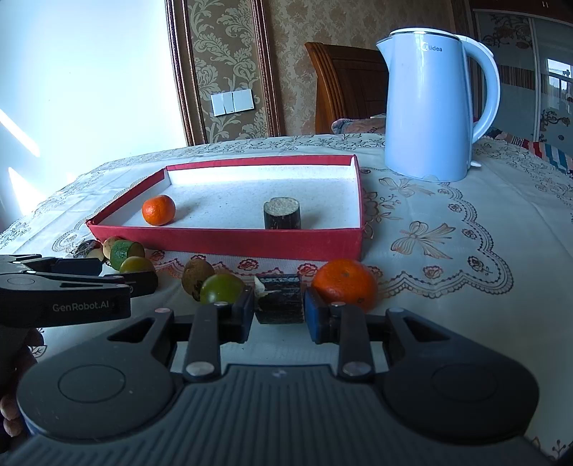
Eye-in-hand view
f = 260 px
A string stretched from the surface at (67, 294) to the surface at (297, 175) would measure 330 mm.
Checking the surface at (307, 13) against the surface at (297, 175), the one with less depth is the surface at (297, 175).
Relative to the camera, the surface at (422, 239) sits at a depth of 229 mm.
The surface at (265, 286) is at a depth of 140 mm.
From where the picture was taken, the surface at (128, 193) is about 359 mm away.
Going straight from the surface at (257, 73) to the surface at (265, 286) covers 1105 mm.
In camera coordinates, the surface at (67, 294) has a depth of 108 mm.
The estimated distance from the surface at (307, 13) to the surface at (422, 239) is 1348 mm.
